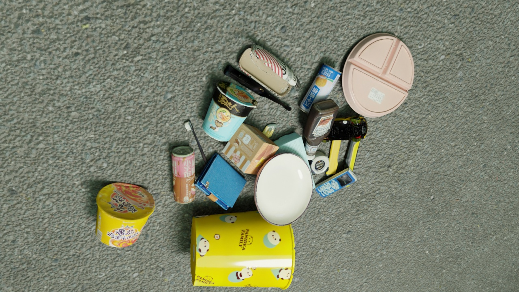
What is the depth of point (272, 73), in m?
0.875
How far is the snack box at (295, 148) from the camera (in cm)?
105.0
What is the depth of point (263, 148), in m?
1.019
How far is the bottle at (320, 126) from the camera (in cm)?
100.3
